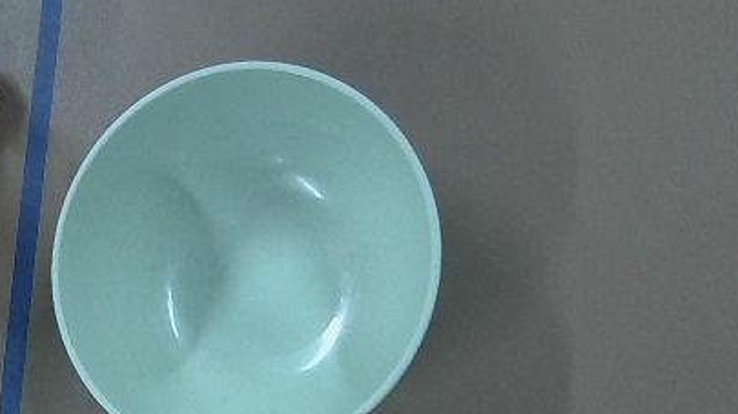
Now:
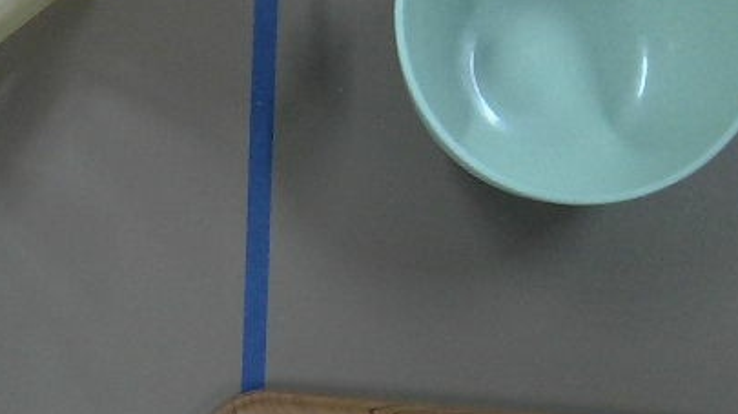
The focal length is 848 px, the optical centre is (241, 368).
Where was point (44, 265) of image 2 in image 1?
out of view
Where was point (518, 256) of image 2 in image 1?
out of view
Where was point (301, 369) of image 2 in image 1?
out of view
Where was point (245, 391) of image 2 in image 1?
out of view
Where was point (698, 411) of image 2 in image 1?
out of view
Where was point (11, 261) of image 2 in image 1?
out of view
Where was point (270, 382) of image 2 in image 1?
out of view
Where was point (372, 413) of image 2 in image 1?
out of view
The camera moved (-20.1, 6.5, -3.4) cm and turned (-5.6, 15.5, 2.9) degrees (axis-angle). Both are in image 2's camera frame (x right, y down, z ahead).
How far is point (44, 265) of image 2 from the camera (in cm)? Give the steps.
Same point in image 1: out of view, so can't triangulate
Depth by eye: about 36.2 cm
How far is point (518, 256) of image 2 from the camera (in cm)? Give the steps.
Same point in image 1: out of view, so can't triangulate
Depth by eye: about 35.7 cm
